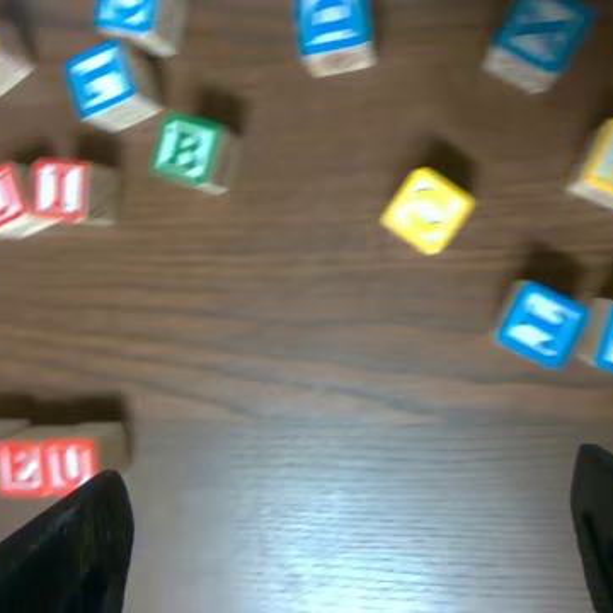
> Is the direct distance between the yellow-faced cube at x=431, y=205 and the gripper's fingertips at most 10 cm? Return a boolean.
False
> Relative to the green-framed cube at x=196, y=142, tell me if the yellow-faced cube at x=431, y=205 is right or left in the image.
Right
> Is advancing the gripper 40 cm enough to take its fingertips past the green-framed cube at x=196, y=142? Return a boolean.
True
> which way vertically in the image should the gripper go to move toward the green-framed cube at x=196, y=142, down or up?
Up
